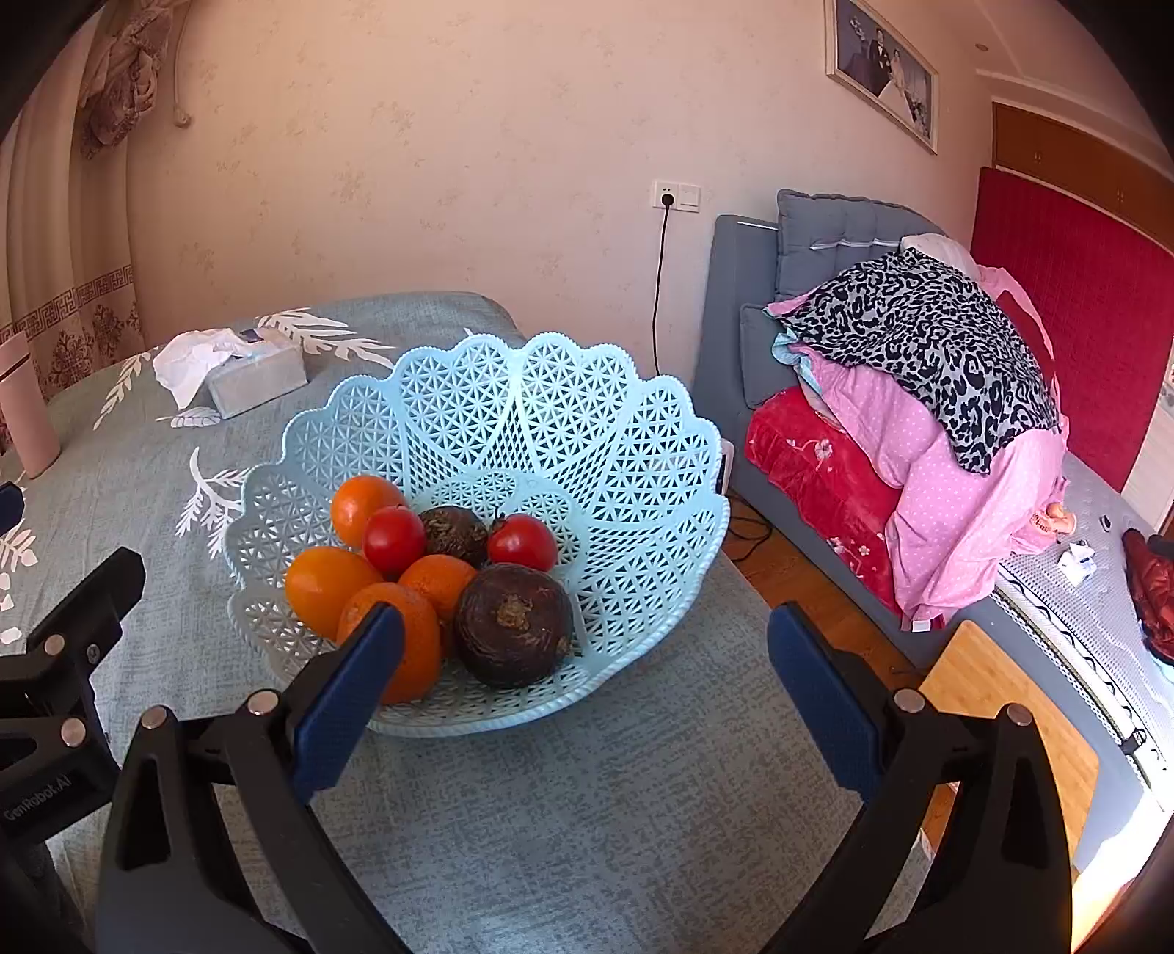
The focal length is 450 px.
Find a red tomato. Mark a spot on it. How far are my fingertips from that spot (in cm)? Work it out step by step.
Where the fingertips would meet: pixel (585, 606), depth ≈ 12.9 cm
Red tomato: pixel (519, 538), depth ≈ 18.1 cm
Forward = object depth - fingertip depth = 18.1 - 12.9 = 5.2 cm
Right of the fingertips ≈ -2.6 cm
Down from the fingertips ≈ -1.4 cm
Total distance = √(forward² + right² + down²) = √(5.2² + (-2.6)² + (-1.4)²) = 6.0 cm
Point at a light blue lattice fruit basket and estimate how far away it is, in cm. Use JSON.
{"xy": [552, 428], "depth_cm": 25.5}
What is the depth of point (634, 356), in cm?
144.2
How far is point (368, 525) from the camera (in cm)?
17.3
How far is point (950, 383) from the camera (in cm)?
74.0
